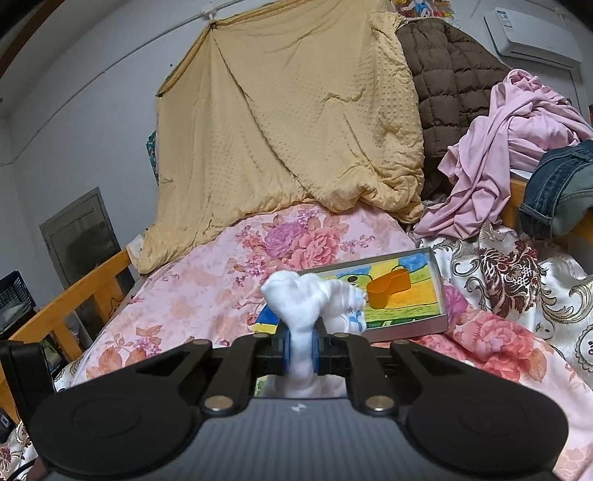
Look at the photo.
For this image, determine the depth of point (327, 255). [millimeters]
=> 768 mm.
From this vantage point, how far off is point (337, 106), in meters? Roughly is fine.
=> 0.98 m.
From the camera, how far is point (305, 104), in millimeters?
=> 1006 mm.
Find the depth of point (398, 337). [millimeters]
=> 416 mm.
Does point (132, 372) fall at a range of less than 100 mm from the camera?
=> Yes.
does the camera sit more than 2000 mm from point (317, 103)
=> No.
